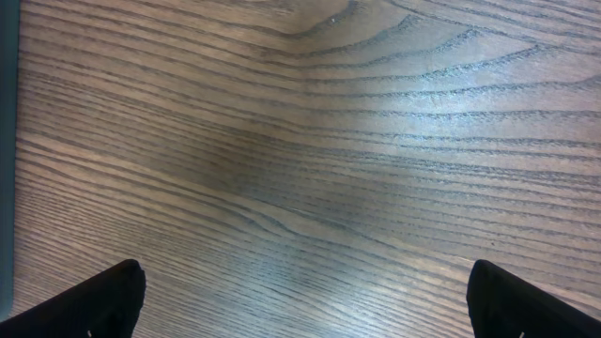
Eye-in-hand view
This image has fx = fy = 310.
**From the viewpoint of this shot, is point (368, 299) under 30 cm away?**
Yes.

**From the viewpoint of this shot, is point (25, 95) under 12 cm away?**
No.

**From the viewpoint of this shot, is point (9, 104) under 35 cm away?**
Yes.

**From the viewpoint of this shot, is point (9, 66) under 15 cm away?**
No.

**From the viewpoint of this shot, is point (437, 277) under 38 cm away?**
Yes.

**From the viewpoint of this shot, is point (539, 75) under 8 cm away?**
No.

